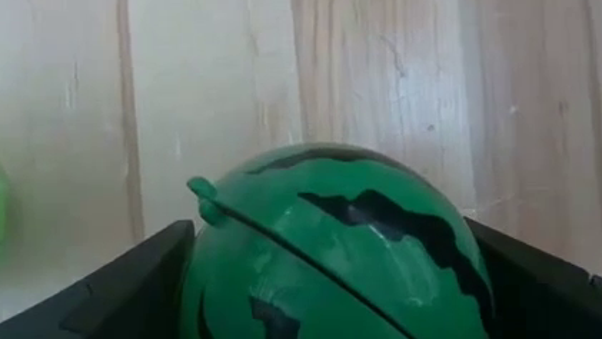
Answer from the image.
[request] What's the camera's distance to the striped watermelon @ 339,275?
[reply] 2.6 in
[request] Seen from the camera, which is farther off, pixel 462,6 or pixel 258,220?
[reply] pixel 462,6
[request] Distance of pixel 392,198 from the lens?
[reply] 2.9 in
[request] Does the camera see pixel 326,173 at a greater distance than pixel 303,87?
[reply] no
